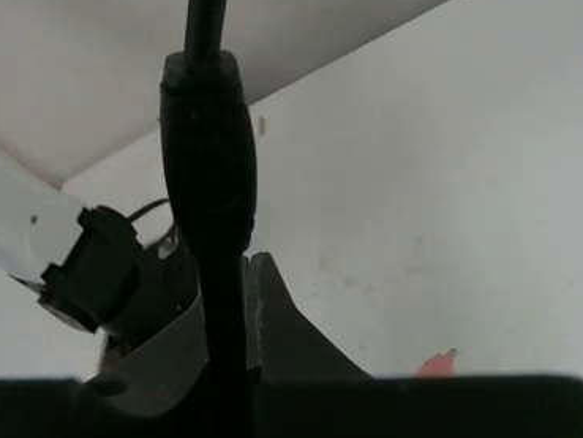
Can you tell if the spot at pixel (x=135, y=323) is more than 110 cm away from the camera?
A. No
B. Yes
A
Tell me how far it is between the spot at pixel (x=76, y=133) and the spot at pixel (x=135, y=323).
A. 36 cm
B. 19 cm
A
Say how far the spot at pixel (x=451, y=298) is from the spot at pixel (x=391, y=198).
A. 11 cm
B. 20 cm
A
